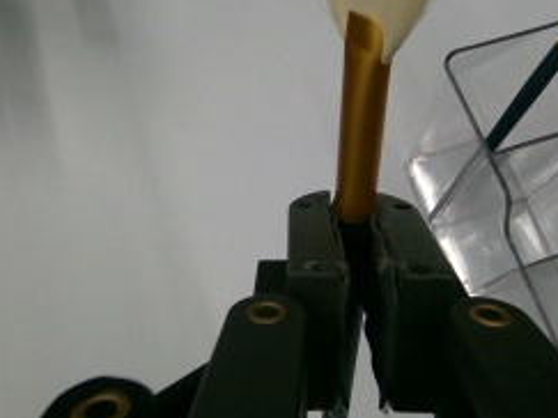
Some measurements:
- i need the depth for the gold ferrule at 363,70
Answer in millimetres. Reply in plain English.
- Along the camera's viewing axis, the gold ferrule at 363,70 is 86 mm out.
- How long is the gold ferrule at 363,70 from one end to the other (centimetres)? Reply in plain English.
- The length of the gold ferrule at 363,70 is about 4.0 cm.
